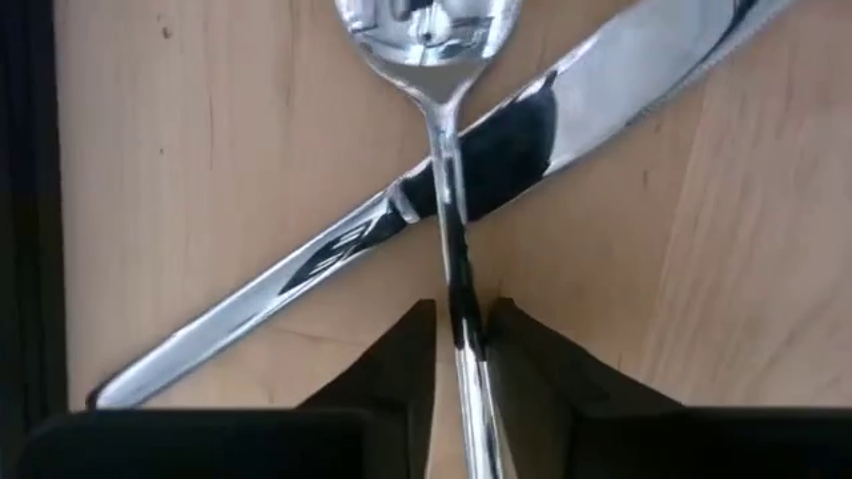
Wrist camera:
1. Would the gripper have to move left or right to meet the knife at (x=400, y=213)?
left
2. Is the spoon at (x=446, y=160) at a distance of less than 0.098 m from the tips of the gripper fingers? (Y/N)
Y
